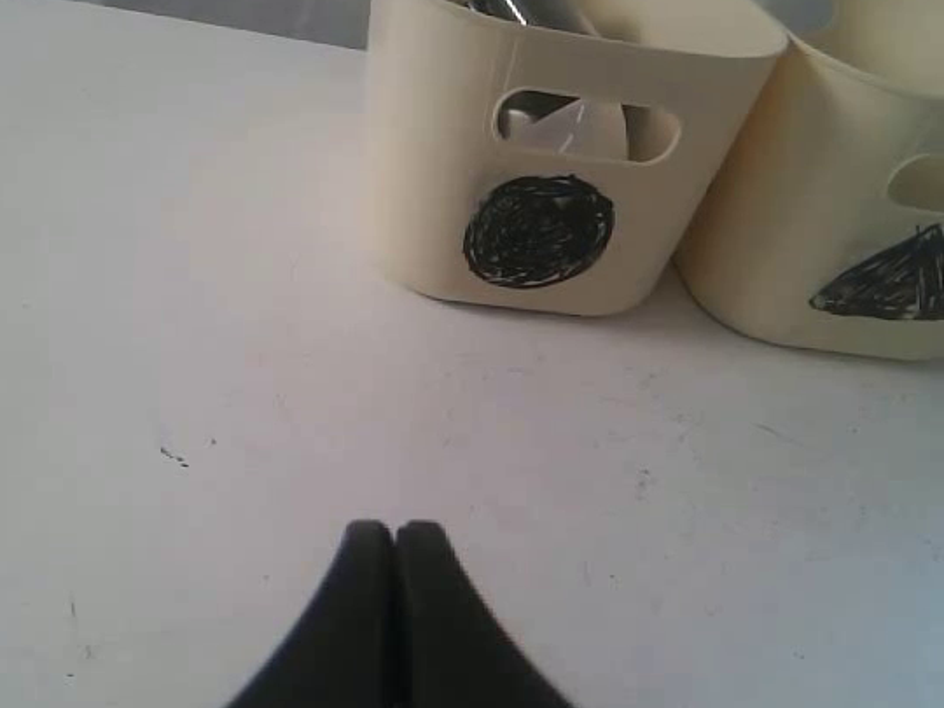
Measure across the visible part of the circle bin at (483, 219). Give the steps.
True span ≈ 15.6 cm
Edge pixels: (369, 144), (729, 144)
Span in pixels = 729 - 369 = 360 px
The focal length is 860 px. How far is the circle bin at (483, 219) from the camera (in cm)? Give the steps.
Depth = focal length · true span / span in pixels = 860 · 15.6 / 360 = 37.3 cm
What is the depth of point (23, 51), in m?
0.582
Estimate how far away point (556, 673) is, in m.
0.268
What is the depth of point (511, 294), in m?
0.412
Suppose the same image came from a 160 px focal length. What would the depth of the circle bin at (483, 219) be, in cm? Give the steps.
Depth = focal length · true span / span in pixels = 160 · 15.6 / 360 = 6.9 cm
